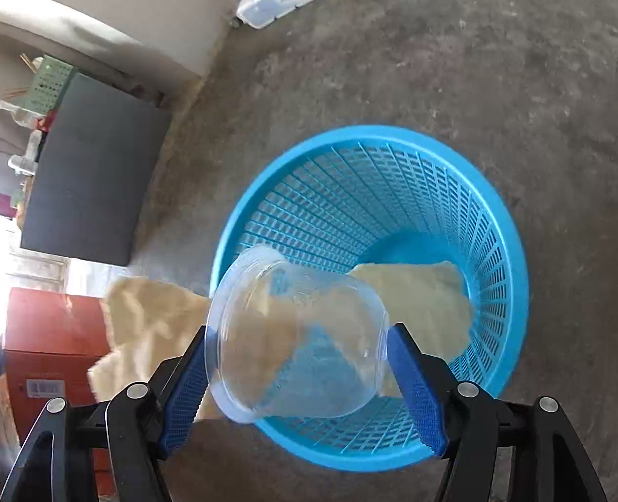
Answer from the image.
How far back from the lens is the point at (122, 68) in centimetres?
73.5
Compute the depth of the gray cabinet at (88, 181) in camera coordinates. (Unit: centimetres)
69.3
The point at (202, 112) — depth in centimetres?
75.9
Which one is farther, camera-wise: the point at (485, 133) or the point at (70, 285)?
point at (70, 285)
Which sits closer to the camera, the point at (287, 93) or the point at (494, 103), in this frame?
point at (494, 103)
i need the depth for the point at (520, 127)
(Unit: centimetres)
31.0
